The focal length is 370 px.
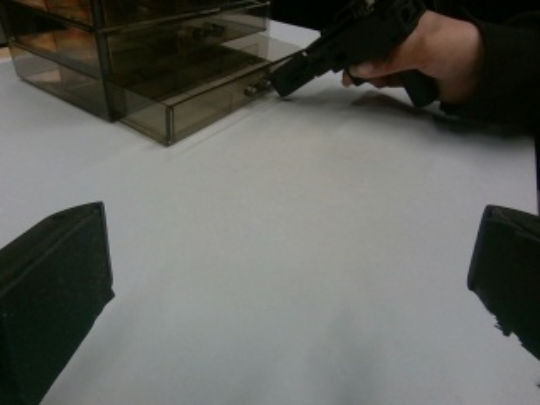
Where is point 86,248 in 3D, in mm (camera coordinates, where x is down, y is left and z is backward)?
(10, 40, -77)

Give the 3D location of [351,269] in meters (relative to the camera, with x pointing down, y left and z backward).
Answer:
(0.036, -0.044, -0.201)

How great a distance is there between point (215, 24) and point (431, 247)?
279 mm

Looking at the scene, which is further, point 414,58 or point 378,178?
point 414,58

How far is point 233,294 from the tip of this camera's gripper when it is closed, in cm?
7.8

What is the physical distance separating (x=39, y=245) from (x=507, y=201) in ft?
0.964

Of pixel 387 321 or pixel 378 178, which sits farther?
pixel 378 178

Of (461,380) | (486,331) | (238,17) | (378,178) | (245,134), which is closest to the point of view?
(461,380)

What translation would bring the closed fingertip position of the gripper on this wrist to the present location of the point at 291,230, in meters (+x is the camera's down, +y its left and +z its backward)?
(0.009, -0.007, -0.105)

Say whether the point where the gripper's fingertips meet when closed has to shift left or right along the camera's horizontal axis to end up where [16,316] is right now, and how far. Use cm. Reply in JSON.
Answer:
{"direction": "left", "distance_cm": 4.6}

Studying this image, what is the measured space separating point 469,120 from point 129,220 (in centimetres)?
34.0

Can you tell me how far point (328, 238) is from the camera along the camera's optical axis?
21.7 cm

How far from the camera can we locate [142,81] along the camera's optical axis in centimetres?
30.5

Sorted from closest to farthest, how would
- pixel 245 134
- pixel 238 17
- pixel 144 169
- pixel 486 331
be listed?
pixel 486 331, pixel 144 169, pixel 245 134, pixel 238 17

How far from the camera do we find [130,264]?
0.185m

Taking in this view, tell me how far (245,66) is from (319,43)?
0.371 ft

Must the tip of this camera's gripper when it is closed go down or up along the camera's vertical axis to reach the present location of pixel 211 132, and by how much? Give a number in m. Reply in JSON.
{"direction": "up", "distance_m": 0.065}

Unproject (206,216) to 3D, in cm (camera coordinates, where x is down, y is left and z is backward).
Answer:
(0.9, 3.8, -21.9)

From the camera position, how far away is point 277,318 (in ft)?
0.561

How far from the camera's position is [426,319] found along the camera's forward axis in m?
0.180

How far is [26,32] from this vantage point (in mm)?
296

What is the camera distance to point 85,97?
0.294m

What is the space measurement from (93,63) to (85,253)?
24.4cm

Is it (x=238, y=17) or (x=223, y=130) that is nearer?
(x=223, y=130)

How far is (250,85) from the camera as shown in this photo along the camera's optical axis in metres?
0.337

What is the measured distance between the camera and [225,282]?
0.599 ft

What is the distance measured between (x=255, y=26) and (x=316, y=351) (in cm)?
35.9
